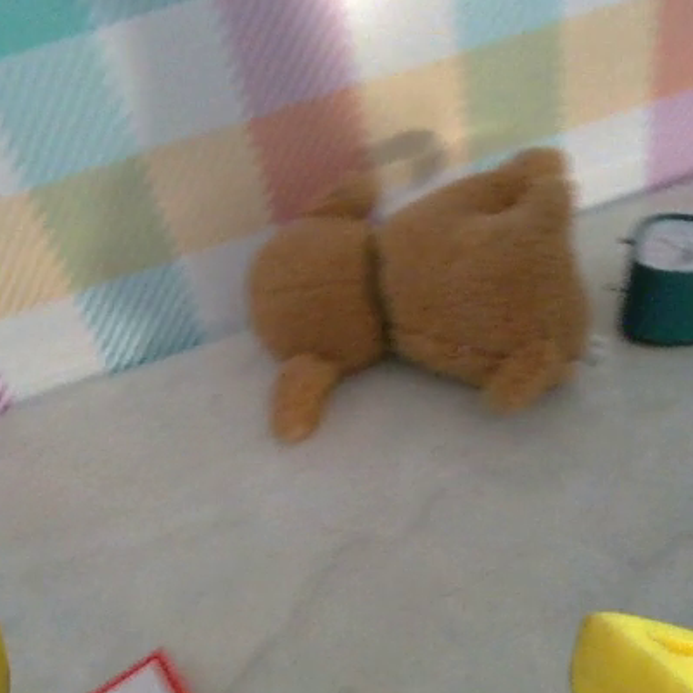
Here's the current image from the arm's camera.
Operator: How far off is the brown teddy bear from the hand's fingertips (inches)? Just the number.
Robot: 13.5
